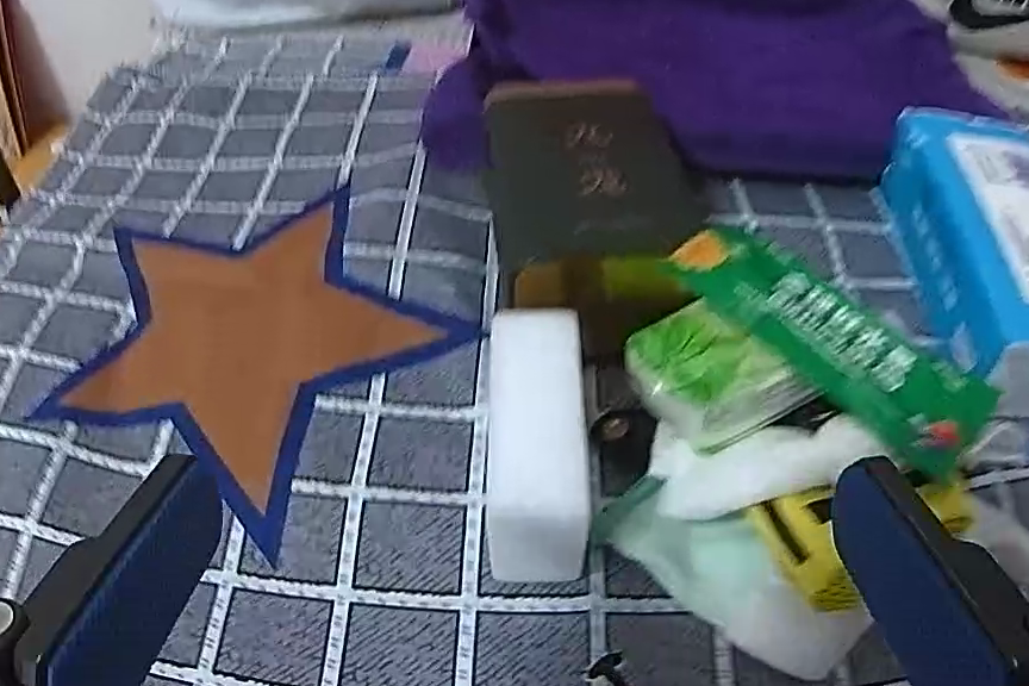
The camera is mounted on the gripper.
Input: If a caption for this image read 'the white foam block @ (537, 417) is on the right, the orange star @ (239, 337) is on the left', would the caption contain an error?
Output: No
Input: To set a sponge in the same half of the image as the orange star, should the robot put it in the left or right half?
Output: Left
